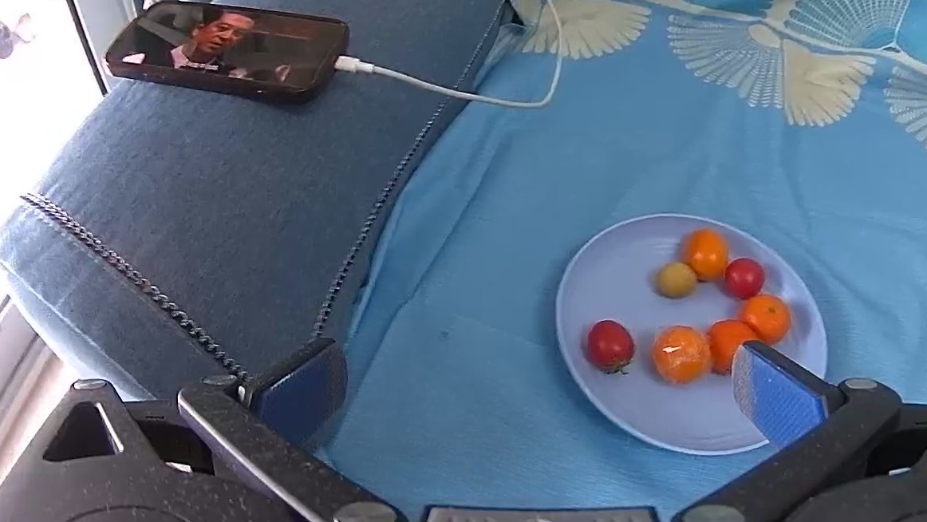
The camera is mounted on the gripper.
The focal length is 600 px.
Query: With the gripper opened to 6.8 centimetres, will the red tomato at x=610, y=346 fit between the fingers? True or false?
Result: True.
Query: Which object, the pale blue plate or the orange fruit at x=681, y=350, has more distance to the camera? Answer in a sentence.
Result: The pale blue plate is deeper.
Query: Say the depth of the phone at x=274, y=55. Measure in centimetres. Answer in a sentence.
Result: The phone at x=274, y=55 sits about 32.5 centimetres away.
